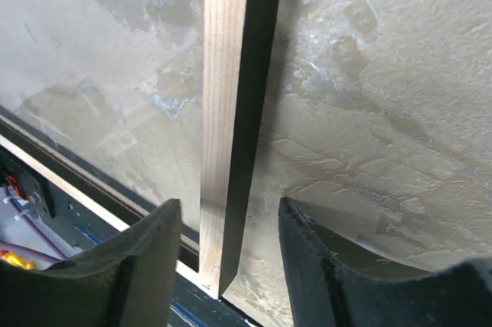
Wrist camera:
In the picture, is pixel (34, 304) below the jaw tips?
yes
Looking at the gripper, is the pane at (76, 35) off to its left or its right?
left
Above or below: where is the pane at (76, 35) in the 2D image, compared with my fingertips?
above
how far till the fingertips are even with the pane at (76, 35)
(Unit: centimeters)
8.3
